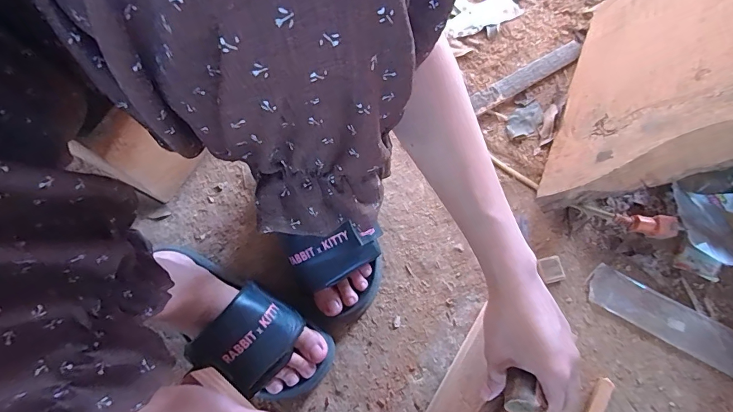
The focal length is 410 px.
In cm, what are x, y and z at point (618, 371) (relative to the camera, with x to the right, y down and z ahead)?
(31.0, 20.4, 47.4)

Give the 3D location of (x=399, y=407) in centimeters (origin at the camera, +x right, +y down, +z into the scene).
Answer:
(3.9, 23.7, 46.9)

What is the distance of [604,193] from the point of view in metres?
0.446

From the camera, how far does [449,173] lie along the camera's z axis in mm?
334

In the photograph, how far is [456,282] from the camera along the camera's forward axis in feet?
1.722

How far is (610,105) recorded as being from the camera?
1.660 feet

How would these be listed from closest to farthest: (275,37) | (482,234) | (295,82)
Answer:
(275,37) < (295,82) < (482,234)

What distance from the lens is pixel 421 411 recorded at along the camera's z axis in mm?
467

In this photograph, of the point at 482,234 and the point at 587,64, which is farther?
the point at 587,64

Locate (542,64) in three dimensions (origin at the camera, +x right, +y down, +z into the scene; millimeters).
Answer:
(290, -232, 654)

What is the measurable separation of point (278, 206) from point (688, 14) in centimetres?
53.6

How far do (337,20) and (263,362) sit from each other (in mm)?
390

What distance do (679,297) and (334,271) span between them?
17.70 inches

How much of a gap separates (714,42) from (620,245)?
0.847ft

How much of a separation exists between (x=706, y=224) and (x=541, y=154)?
0.797 feet

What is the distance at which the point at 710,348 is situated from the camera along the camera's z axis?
0.472 metres

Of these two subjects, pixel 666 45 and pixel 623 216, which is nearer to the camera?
pixel 666 45

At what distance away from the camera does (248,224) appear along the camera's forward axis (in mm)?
569

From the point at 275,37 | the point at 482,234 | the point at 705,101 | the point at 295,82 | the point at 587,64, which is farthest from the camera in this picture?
the point at 587,64

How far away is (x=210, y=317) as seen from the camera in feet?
1.371

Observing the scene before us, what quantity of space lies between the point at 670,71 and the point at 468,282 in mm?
337

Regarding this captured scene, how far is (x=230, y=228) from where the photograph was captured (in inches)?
22.34

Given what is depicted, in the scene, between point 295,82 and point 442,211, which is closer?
point 295,82
